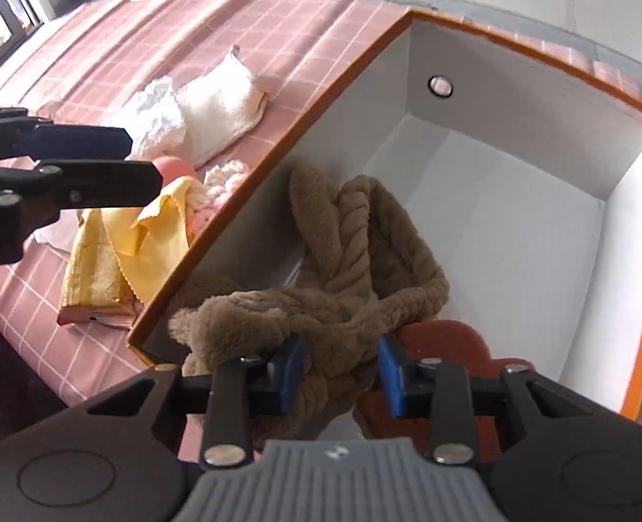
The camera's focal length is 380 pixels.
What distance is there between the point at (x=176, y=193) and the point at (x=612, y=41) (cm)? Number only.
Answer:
157.7
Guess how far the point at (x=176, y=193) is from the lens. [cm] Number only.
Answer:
25.5
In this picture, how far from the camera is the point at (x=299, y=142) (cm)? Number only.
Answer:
20.5
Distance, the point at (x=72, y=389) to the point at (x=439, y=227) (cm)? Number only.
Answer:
33.6
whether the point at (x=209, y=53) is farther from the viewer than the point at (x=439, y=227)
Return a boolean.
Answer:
True
